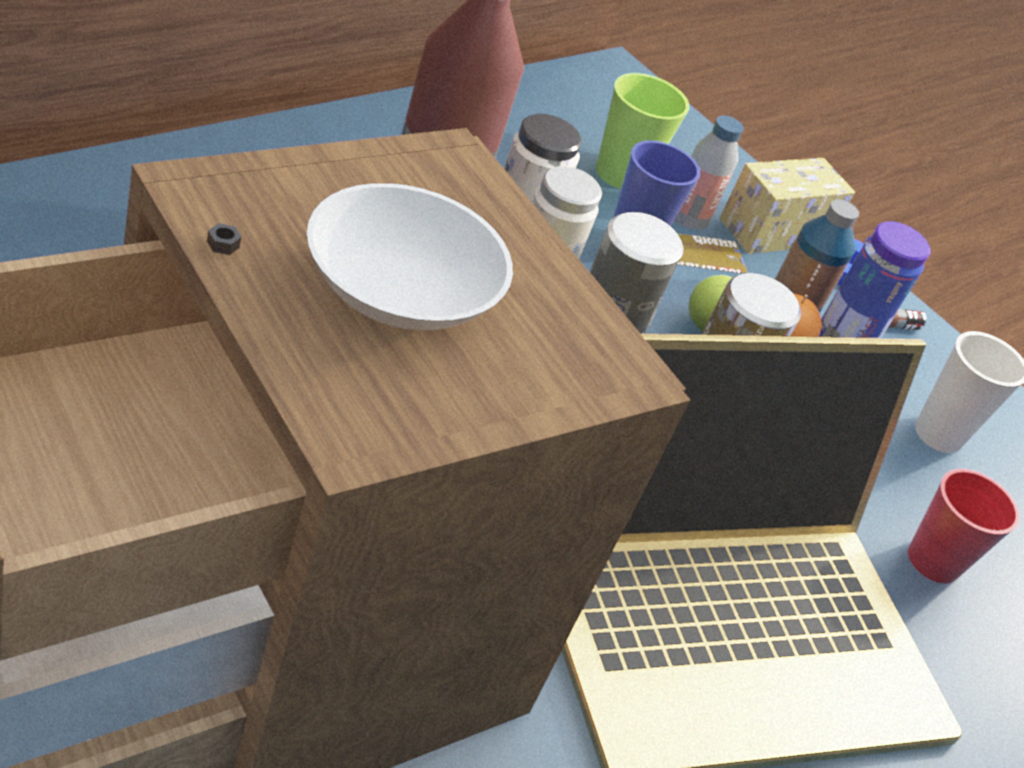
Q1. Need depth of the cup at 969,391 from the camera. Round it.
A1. 1.3 m

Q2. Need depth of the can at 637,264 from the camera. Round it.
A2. 1.3 m

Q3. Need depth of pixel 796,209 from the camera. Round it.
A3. 1.5 m

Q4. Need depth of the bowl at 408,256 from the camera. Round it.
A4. 0.8 m

